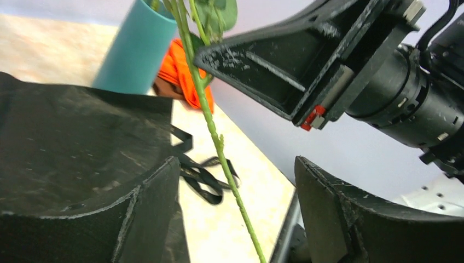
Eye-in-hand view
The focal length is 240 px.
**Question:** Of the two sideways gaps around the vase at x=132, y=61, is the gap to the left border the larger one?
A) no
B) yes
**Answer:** A

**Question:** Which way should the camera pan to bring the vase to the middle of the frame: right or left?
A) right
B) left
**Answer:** B

